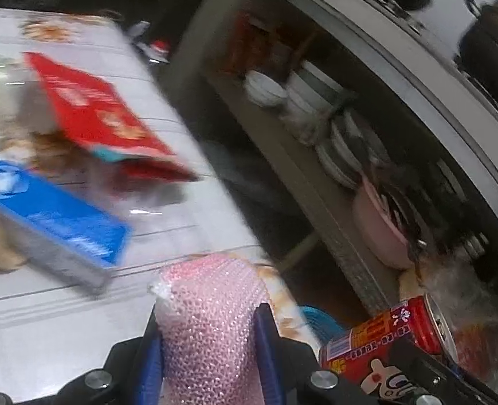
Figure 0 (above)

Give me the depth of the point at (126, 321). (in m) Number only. 0.231
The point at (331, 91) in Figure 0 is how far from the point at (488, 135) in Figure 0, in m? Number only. 0.540
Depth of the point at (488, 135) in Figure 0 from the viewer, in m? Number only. 0.481
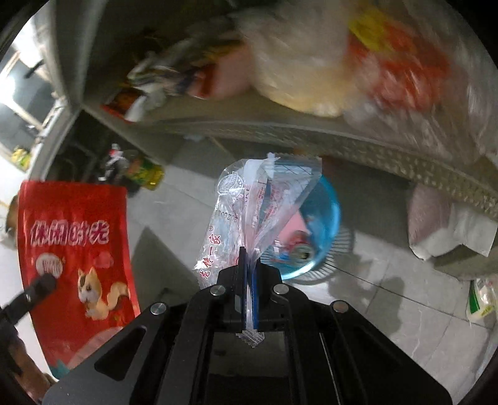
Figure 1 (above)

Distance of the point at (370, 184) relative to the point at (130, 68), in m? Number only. 1.175
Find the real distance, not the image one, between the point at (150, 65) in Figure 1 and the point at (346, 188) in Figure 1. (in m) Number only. 0.698
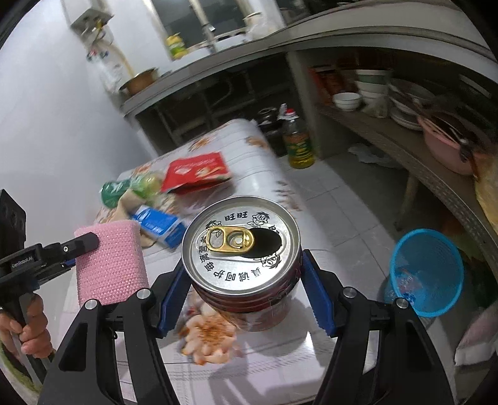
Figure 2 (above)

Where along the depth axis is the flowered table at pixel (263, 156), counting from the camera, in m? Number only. 0.437
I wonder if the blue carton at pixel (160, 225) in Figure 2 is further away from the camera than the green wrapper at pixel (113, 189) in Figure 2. Nope
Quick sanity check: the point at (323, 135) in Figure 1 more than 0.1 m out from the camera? Yep
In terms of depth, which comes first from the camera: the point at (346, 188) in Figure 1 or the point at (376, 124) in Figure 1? point at (376, 124) in Figure 1
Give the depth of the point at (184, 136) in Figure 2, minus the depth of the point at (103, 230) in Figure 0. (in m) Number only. 1.327
